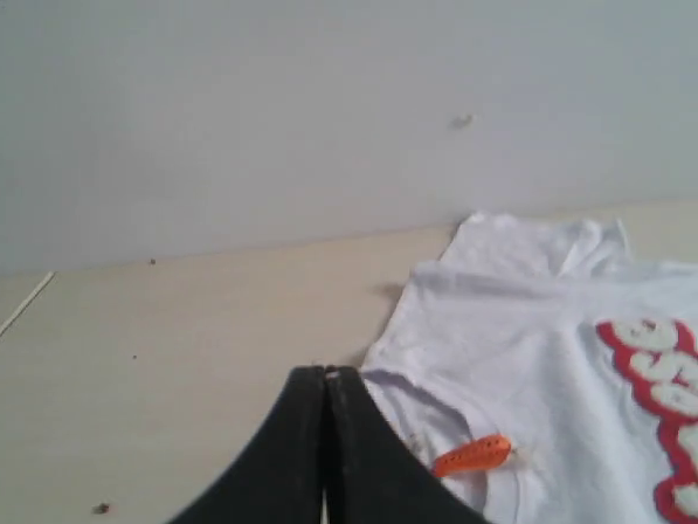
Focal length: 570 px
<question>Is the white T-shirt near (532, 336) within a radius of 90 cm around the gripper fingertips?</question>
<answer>Yes</answer>
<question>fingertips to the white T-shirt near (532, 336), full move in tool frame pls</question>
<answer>17.2 cm to the right / 15.8 cm down / 32.2 cm forward</answer>
